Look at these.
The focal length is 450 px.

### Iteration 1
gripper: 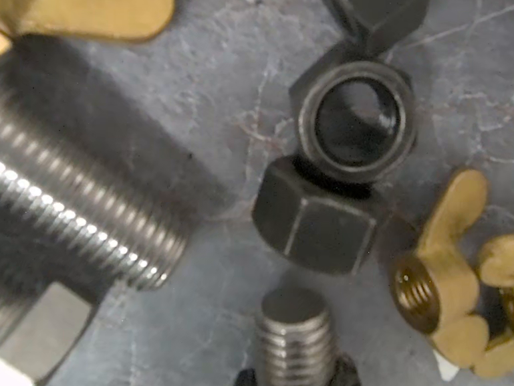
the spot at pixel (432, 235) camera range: 86 mm
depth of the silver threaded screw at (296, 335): 81 mm
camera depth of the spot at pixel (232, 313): 101 mm
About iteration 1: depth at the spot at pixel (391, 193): 93 mm
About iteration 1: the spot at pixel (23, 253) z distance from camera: 94 mm

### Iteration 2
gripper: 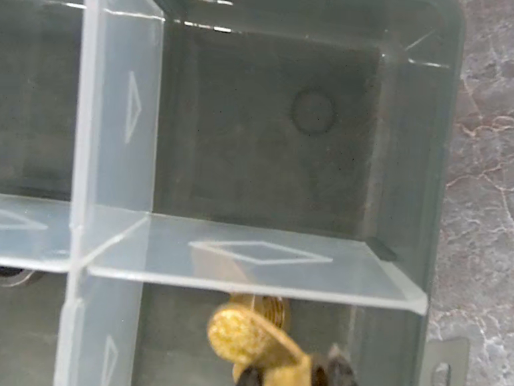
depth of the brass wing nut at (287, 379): 92 mm
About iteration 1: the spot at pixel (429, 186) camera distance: 93 mm

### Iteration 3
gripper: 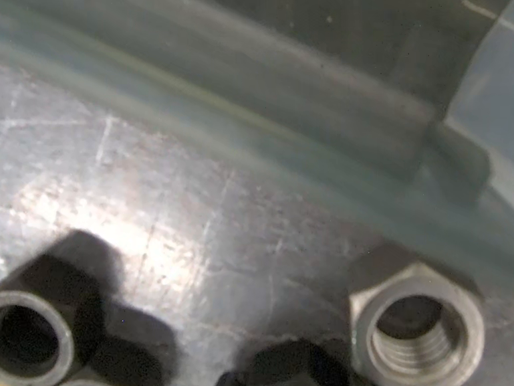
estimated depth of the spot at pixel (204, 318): 99 mm
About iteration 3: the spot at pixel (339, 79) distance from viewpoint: 79 mm
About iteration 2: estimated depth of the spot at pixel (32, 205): 140 mm

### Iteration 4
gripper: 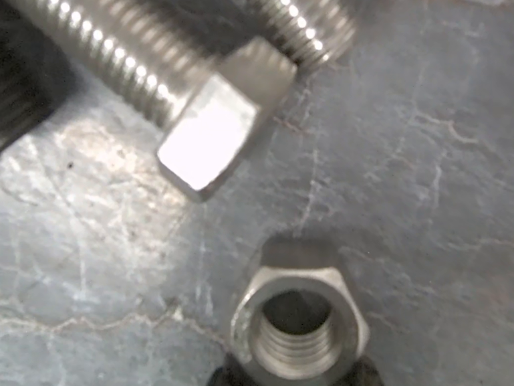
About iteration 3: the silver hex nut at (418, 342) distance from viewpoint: 92 mm

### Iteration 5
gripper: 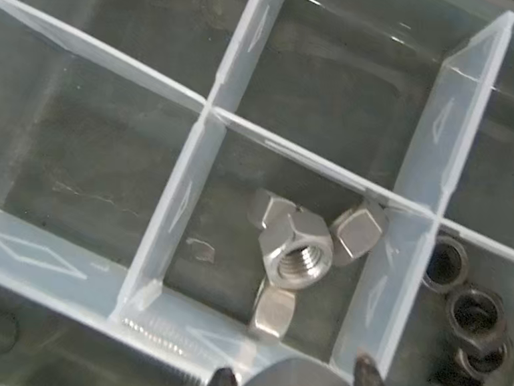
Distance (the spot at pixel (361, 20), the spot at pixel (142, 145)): 102 mm
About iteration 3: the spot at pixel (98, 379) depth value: 93 mm
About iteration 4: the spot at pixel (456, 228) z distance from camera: 87 mm
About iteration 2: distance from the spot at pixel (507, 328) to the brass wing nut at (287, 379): 100 mm
